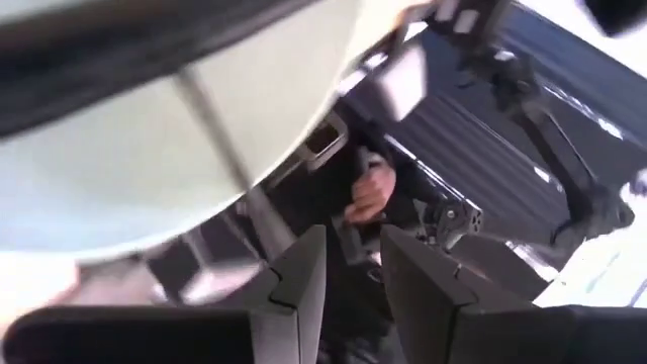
Operator: Depth check: which is nearer the camera, the spot at pixel [266, 56] or the spot at pixel [624, 127]?
Robot: the spot at pixel [266, 56]
Operator: State how much farther from the camera the spot at pixel [605, 99] is than the spot at pixel [125, 98].
Robot: roughly 185.5 centimetres
Operator: What's the straight distance from the spot at pixel [466, 294] over to the spot at pixel [120, 232]?
Robot: roughly 13.5 centimetres
